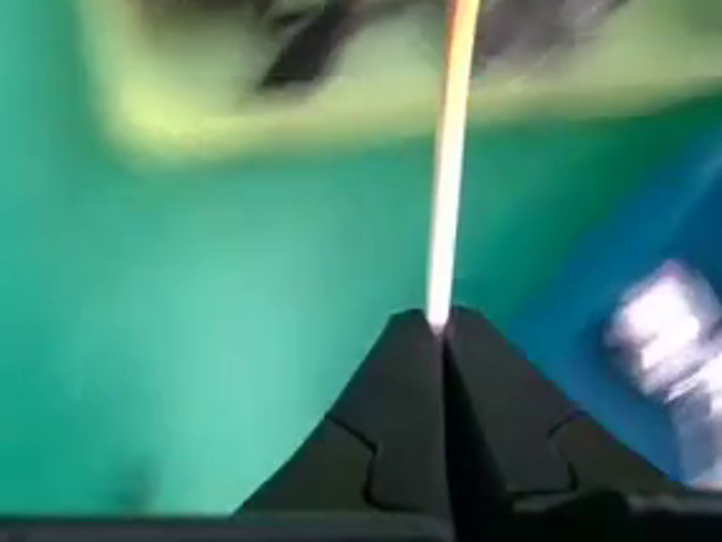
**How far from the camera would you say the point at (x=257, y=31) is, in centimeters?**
26.0 cm.

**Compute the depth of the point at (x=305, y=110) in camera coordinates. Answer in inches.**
9.9 in.

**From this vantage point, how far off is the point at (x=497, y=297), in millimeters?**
281 mm.

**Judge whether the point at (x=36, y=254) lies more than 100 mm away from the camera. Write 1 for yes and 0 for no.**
1

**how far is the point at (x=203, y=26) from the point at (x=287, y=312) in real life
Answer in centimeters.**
9.5 cm.

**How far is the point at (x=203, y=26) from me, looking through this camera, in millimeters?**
255 mm.

